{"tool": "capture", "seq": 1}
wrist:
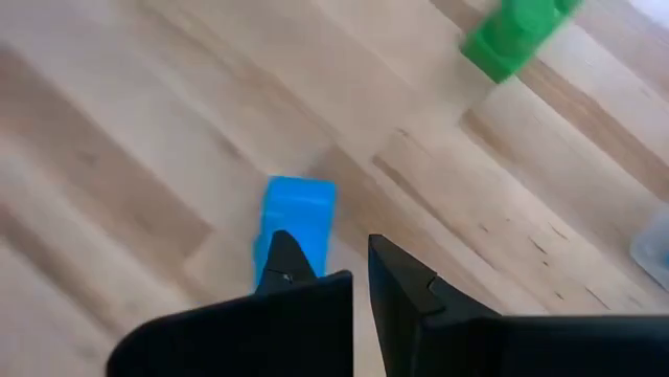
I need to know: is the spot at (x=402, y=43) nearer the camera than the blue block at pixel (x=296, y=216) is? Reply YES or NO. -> NO.
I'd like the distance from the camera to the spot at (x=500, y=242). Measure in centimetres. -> 18.9 cm.
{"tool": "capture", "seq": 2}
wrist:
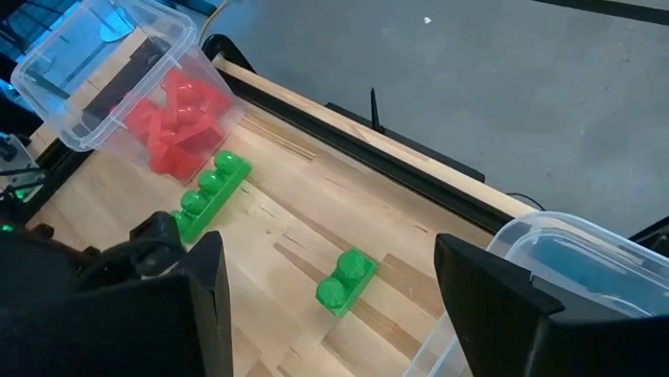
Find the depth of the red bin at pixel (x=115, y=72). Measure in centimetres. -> 57.3 cm.
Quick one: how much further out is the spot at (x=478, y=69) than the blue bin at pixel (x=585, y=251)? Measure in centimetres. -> 124.5 cm.
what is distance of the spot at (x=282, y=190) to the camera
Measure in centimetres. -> 42.5 cm.
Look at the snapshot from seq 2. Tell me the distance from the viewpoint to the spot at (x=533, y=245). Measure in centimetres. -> 19.4 cm.
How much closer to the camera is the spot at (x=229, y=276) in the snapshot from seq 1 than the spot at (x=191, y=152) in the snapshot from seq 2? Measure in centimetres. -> 26.4 cm.
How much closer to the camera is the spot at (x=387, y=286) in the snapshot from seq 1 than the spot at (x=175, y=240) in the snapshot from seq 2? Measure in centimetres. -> 19.7 cm.
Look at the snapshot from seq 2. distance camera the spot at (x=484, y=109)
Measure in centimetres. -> 134.0 cm.
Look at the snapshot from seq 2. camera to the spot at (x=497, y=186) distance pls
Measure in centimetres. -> 120.3 cm.
